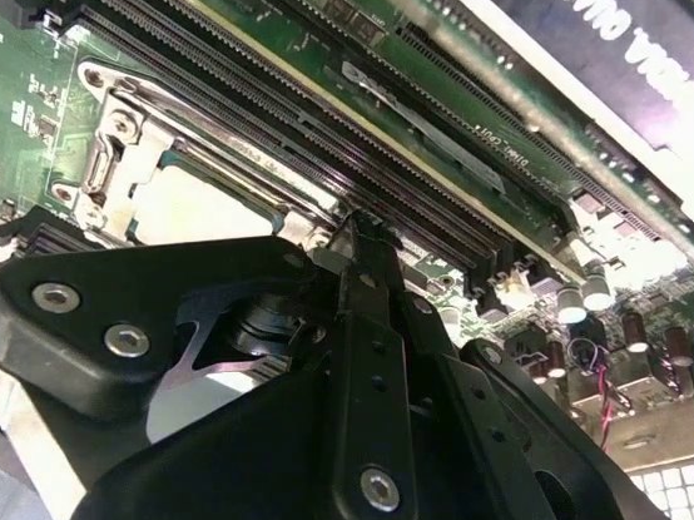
The spot at pixel 129,412 is at a depth of 2.7 inches.
Of the spot at pixel 330,471 and the spot at pixel 199,323, the more remote from the camera is the spot at pixel 199,323.
From where the picture was taken, the spot at pixel 259,214 is about 6.1 inches away.
Between the spot at pixel 456,366 and the spot at pixel 73,281, the object deeper in the scene is the spot at pixel 456,366.
The photo places the spot at pixel 396,366 at a depth of 3.5 inches.
Measured in 3D, the distance from the spot at pixel 456,366 to the spot at pixel 396,366 is 0.6 inches.
